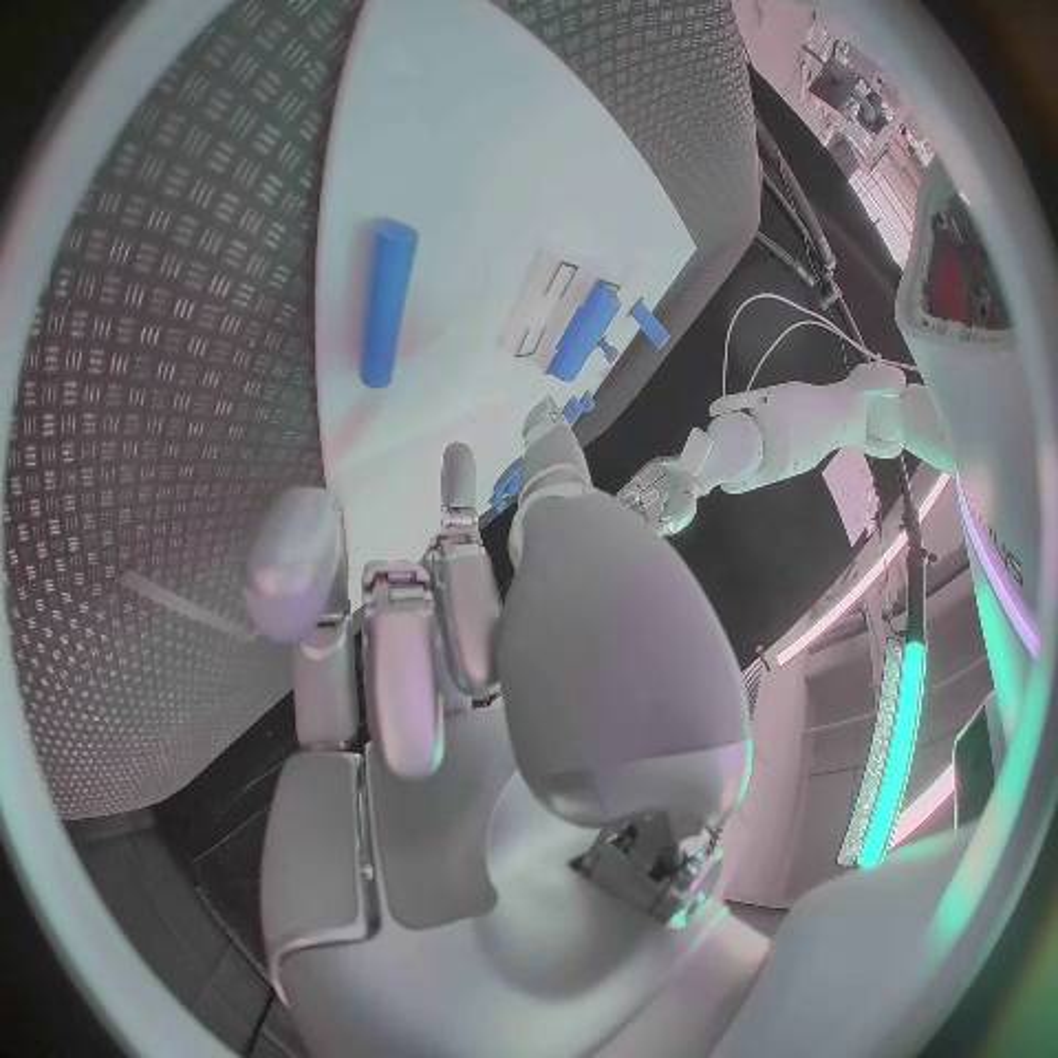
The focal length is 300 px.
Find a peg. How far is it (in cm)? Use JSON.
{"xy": [389, 298], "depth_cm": 8.2}
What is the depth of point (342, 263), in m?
0.076
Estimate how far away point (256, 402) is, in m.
0.088
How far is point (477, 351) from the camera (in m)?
0.164
